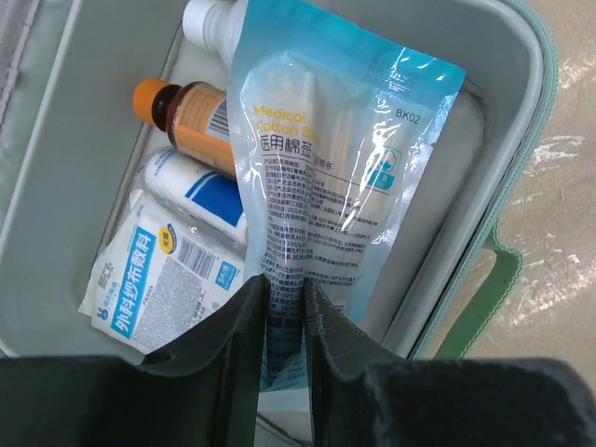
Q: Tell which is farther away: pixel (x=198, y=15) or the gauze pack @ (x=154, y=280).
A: gauze pack @ (x=154, y=280)
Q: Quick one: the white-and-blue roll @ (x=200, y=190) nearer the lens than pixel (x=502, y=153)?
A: No
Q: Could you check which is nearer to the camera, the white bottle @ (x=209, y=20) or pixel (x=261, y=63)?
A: pixel (x=261, y=63)
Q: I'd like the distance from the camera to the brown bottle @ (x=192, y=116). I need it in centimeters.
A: 19.6
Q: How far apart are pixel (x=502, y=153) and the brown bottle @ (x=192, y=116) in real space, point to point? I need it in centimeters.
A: 15.2
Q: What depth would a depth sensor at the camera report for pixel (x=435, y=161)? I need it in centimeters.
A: 19.8
